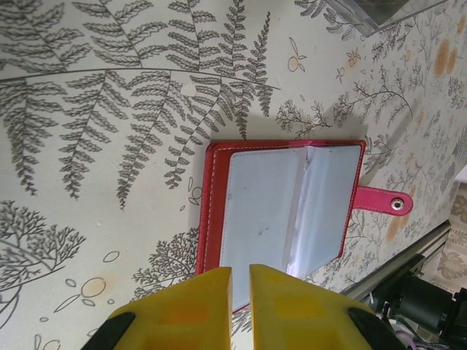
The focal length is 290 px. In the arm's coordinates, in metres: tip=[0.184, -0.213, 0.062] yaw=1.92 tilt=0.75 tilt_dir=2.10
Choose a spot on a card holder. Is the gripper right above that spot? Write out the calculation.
Card holder: pixel (279, 200)
Going straight down, the gripper lands at: (165, 225)
Gap right in the picture ~ 0.068 m
Gap up in the picture ~ -0.004 m
Picture right, in the arm's axes = (cos(yaw), sin(yaw)) = (cos(1.92), sin(1.92)) = (-0.342, 0.940)
Picture up, in the arm's axes = (-sin(yaw), cos(yaw)) = (-0.940, -0.342)
Move = gap right * picture right + gap up * picture up = 0.068 * (-0.342, 0.940) + (-0.004) * (-0.940, -0.342) = (-0.019, 0.065) m
New position = tip + move = (0.184, -0.213) + (-0.019, 0.065) = (0.165, -0.148) m
Length of the move = sqrt((-0.019)**2 + 0.065**2) = 0.068 m
Lined up (within 0.02 m)? 0.068 >= 0.02, so no
